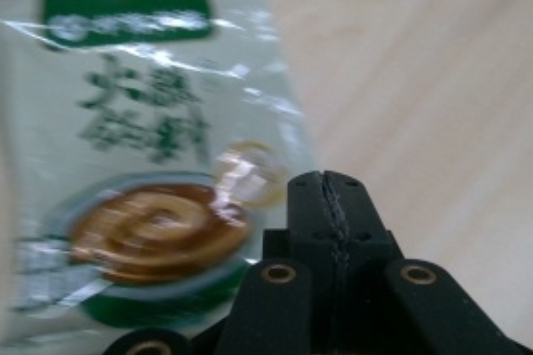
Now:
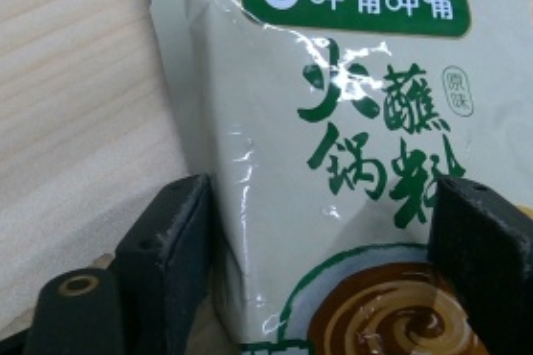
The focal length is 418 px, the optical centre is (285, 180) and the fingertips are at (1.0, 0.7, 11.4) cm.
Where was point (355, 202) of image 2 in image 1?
[120, 153]
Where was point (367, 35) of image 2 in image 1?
[136, 46]
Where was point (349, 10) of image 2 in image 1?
[123, 32]
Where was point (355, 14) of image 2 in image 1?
[127, 34]
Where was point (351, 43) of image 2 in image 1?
[124, 53]
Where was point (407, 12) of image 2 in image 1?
[168, 27]
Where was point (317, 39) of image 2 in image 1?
[96, 54]
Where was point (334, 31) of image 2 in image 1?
[110, 47]
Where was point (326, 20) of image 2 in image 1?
[105, 41]
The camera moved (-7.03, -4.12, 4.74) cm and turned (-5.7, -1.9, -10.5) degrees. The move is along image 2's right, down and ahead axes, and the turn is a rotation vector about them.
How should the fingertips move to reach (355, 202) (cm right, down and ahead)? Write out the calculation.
Match in image 1: (120, 153)
Lens distortion: small
Corrected for the turn = (120, 153) rotated by (5.7, 1.9, 10.5) degrees = (145, 83)
Shift in x = 145 − 355 = -210 px
Pixels from centre = 145 − 285 = -140 px
Depth = (focal length × move right − pixels from centre × move ahead) / shift = (418 × (-7.03) − (-140) × 4.74) / (-210) = (-2938.54 − (-663.6)) / (-210) = -2274.94 / (-210) = 10.8 cm
Right of the camera = (x − centre x) × depth / focal length = (355 − 285) × 10.8 / 418 = 1.8 cm
Down from the camera = (y − centre y) × depth / focal length = (202 − 180) × 10.8 / 418 = 0.6 cm
From the fingertips = (right, down, depth) − fingertips = (1.8, 0.6, 10.8) − (1.0, 0.7, 11.4) = (0.8, -0.1, -0.6) cm
Would the fingertips close on that exact spot? yes
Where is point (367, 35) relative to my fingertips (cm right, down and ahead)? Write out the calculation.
Match in image 1: (136, 46)
Lens distortion: small
Corrected for the turn = (136, 46) rotated by (5.7, 1.9, 10.5) degrees = (177, -25)
Shift in x = 177 − 367 = -190 px
Pixels from centre = 177 − 285 = -108 px
Depth = (focal length × move right − pixels from centre × move ahead) / shift = (418 × (-7.03) − (-108) × 4.74) / (-190) = (-2938.54 − (-511.92)) / (-190) = -2426.62 / (-190) = 12.8 cm
Right of the camera = (x − centre x) × depth / focal length = (367 − 285) × 12.8 / 418 = 2.5 cm
Down from the camera = (y − centre y) × depth / focal length = (35 − 180) × 12.8 / 418 = -4.4 cm
From the fingertips = (right, down, depth) − fingertips = (2.5, -4.4, 12.8) − (1.0, 0.7, 11.4) = (1.5, -5.1, 1.4) cm
Would the fingertips close on that exact spot? no
